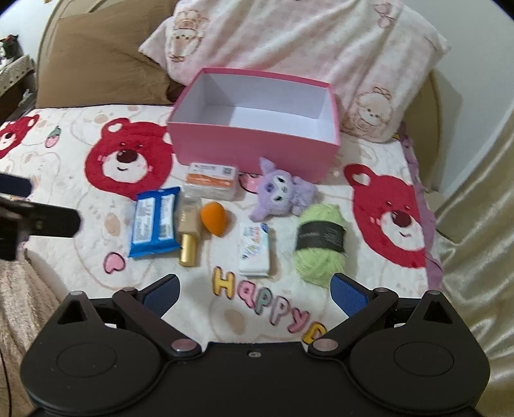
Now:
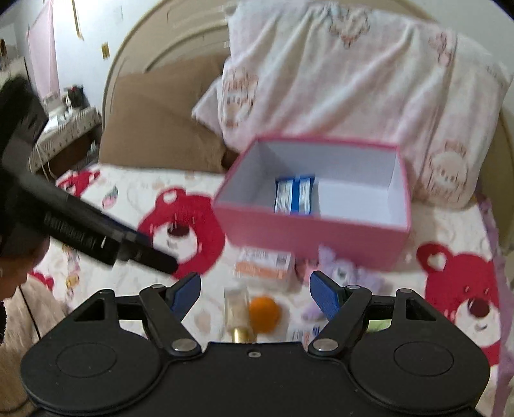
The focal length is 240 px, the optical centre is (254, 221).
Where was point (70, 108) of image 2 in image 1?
[3, 59]
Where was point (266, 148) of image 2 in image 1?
[210, 79]
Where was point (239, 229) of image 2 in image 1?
[189, 145]
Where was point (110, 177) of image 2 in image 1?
[51, 119]
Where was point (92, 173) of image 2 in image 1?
[30, 118]
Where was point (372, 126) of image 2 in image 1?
[308, 66]
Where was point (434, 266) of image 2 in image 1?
[360, 182]
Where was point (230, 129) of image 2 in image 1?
[175, 63]
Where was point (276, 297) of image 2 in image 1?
[224, 203]
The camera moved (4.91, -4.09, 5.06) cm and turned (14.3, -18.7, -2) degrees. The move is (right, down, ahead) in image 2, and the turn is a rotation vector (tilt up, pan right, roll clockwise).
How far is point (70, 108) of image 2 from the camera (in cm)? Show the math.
Same point in image 1: (3, 59)
Lens distortion: too large to triangulate
Depth ≈ 108.9 cm
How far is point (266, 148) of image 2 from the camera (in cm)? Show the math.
Same point in image 1: (210, 79)
Lens distortion: too large to triangulate
Depth ≈ 47.9 cm
